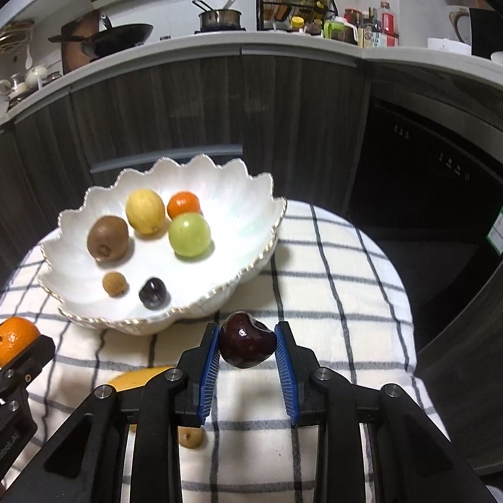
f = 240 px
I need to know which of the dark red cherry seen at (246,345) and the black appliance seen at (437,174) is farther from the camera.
The black appliance is deeper.
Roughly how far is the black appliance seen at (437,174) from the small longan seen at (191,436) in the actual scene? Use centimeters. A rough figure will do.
roughly 58 centimeters
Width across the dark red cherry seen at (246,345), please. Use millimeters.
About 27 millimeters, judging by the image.
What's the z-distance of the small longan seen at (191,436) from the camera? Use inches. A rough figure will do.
Approximately 5 inches.
